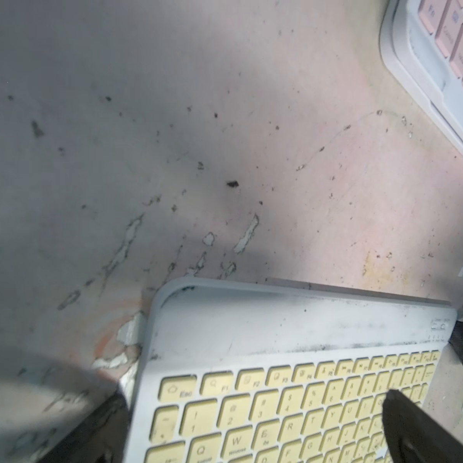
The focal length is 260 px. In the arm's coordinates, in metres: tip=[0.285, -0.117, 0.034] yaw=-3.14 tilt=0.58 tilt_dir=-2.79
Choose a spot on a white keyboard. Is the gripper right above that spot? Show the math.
White keyboard: pixel (269, 367)
Where the gripper would land: (232, 362)
Error right in the picture ≈ 0.019 m
Error up in the picture ≈ -0.010 m
Picture right, in the arm's axes = (cos(yaw), sin(yaw)) = (cos(-3.14), sin(-3.14)) = (-1.000, -0.002)
Picture up, in the arm's axes = (-sin(yaw), cos(yaw)) = (0.002, -1.000)
Move = error right · picture right + error up · picture up = 0.019 · (-1.000, -0.002) + (-0.010) · (0.002, -1.000) = (-0.019, 0.010) m
Goal = tip + move = (0.285, -0.117) + (-0.019, 0.010) = (0.266, -0.107) m
Length of the move = √((-0.019)² + 0.010²) = 0.021 m
Lined up (within 0.02 m)? 0.021 ≥ 0.02, so no
